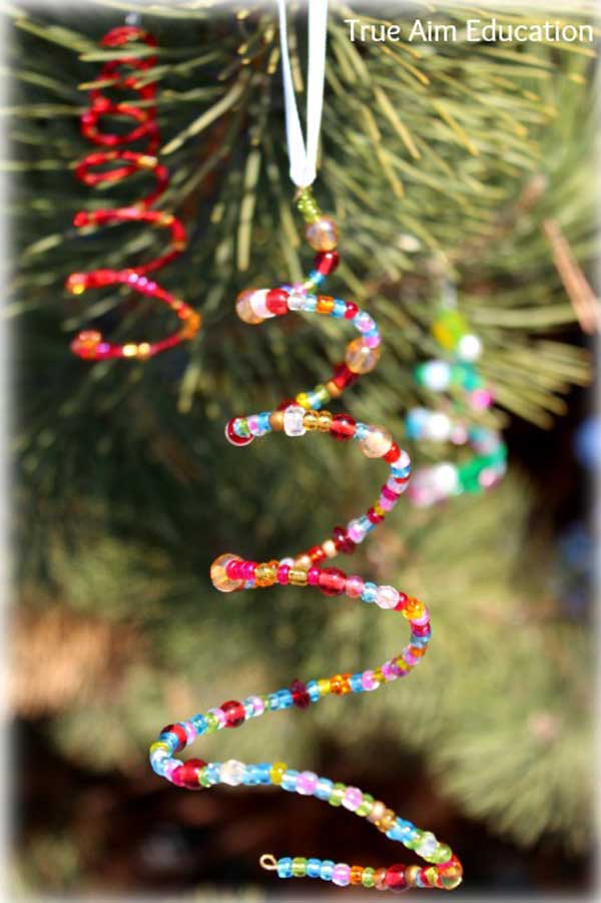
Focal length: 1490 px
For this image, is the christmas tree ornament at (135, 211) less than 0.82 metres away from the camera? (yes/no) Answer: Yes.
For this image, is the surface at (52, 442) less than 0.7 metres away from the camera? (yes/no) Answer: Yes.
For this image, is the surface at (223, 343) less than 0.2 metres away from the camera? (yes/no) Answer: No.
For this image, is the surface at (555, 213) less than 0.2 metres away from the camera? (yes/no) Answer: No.
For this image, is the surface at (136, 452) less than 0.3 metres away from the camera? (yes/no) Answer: No.
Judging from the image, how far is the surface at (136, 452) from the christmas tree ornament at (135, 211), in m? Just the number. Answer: 0.131
